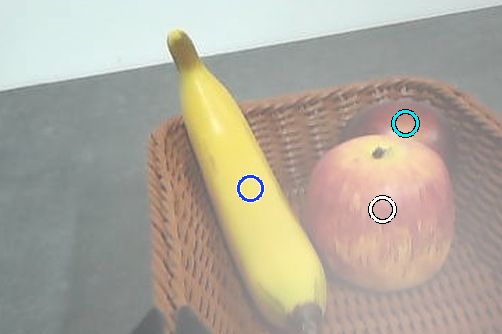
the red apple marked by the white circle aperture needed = 7.0 cm
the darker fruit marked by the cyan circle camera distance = 34.0 cm
